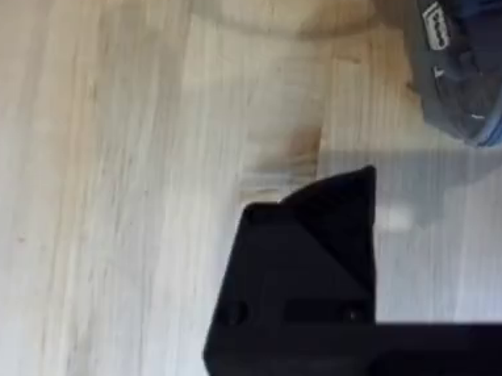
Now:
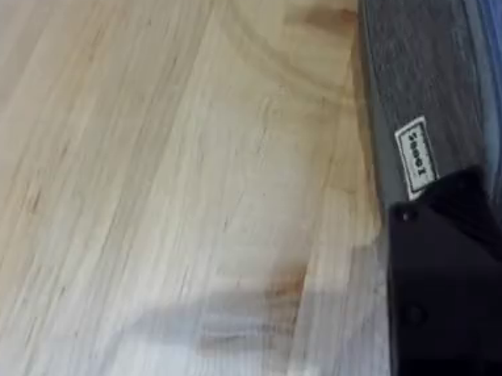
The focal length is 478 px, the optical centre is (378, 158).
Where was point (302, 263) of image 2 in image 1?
[317, 128]
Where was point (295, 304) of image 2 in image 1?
[313, 162]
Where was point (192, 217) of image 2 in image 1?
[220, 95]
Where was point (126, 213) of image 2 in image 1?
[166, 96]
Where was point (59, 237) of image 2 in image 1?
[118, 119]
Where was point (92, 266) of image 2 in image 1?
[148, 140]
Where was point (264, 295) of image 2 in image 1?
[287, 155]
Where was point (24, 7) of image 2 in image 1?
out of view
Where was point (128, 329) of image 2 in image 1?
[184, 188]
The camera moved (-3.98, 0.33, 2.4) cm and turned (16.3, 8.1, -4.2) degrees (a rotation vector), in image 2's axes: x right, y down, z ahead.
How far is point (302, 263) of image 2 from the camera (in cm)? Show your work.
Same point in image 1: (317, 128)
Lens distortion: small
With the camera's turn undone = (317, 128) rotated by (-16.3, -8.1, 4.2) degrees = (241, 260)
Parallax in x = 241 − 302 = -61 px
Pixels from centre = 241 − 378 = -137 px
Depth = (focal length × move right − pixels from centre × move ahead) ÷ parallax = (478 × (-3.98) − (-137) × 2.4) ÷ (-61) = (-1902.44 − (-328.8)) ÷ (-61) = -1573.64 ÷ (-61) = 25.8 cm
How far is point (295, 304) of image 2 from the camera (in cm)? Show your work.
Same point in image 1: (313, 162)
Lens distortion: small
With the camera's turn undone = (313, 162) rotated by (-16.3, -8.1, 4.2) degrees = (232, 297)
Parallax in x = 232 − 295 = -63 px
Pixels from centre = 232 − 378 = -146 px
Depth = (focal length × move right − pixels from centre × move ahead) ÷ parallax = (478 × (-3.98) − (-146) × 2.4) ÷ (-63) = (-1902.44 − (-350.4)) ÷ (-63) = -1552.04 ÷ (-63) = 24.6 cm
